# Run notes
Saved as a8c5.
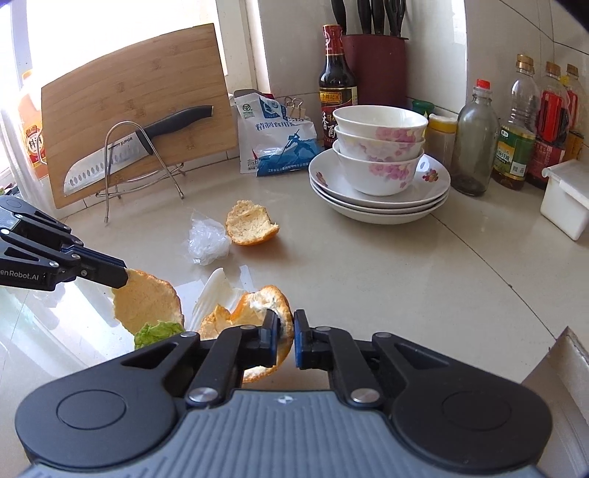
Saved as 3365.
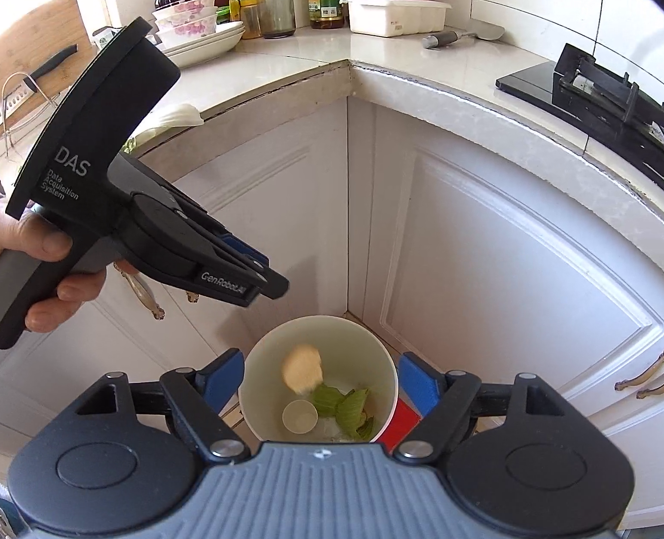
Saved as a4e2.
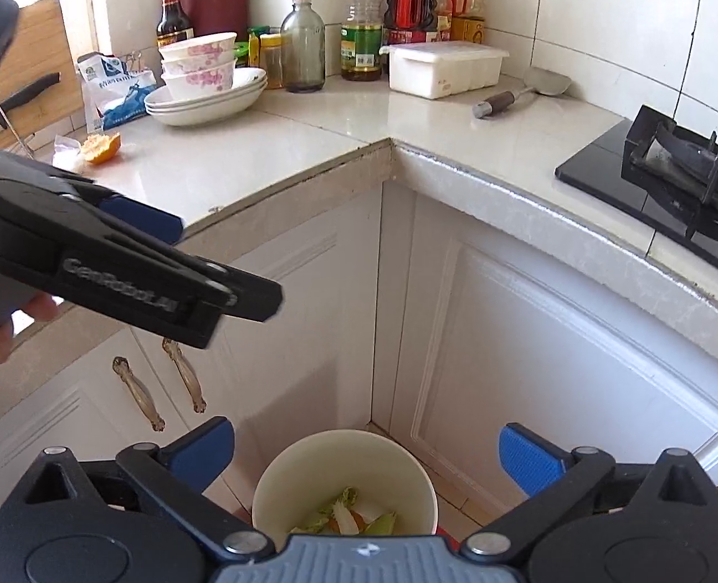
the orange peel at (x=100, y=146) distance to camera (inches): 17.9
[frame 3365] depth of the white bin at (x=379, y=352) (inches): 19.7
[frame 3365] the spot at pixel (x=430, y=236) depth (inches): 20.4
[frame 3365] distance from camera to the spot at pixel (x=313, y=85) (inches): 13.1
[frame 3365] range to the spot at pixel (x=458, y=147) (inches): 14.5
